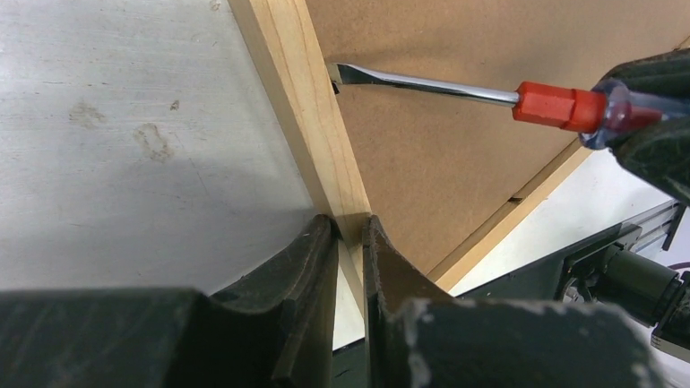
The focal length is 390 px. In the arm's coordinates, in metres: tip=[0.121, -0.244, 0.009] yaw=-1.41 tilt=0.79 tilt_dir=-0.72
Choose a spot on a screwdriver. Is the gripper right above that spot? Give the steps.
Screwdriver: at (603, 112)
Spot straight below the gripper: (336, 214)
Offset right in the image: about 0.045 m
Offset up in the image: about 0.049 m
Image right, in the arm's axes = (cos(yaw), sin(yaw)) = (cos(-1.41), sin(-1.41)) = (0.160, -0.987)
Image up, in the arm's axes = (-sin(yaw), cos(yaw)) = (0.987, 0.160)
Move = offset right * image right + offset up * image up = 0.045 * (0.160, -0.987) + 0.049 * (0.987, 0.160) = (0.056, -0.037) m
Goal = tip + move = (0.121, -0.244) + (0.056, -0.037) = (0.177, -0.281) m
Length of the move = sqrt(0.056^2 + (-0.037)^2) = 0.067 m
Lined up (within 0.02 m)? 0.067 >= 0.02, so no
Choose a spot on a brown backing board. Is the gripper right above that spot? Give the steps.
Brown backing board: at (477, 21)
Spot straight below the gripper: (336, 214)
Offset right in the image: about 0.069 m
Offset up in the image: about 0.071 m
Image right, in the arm's axes = (cos(yaw), sin(yaw)) = (cos(-1.41), sin(-1.41)) = (0.160, -0.987)
Image up, in the arm's axes = (-sin(yaw), cos(yaw)) = (0.987, 0.160)
Move = offset right * image right + offset up * image up = 0.069 * (0.160, -0.987) + 0.071 * (0.987, 0.160) = (0.081, -0.057) m
Goal = tip + move = (0.121, -0.244) + (0.081, -0.057) = (0.202, -0.301) m
Length of the move = sqrt(0.081^2 + (-0.057)^2) = 0.099 m
Lined up (within 0.02 m)? 0.099 >= 0.02, so no
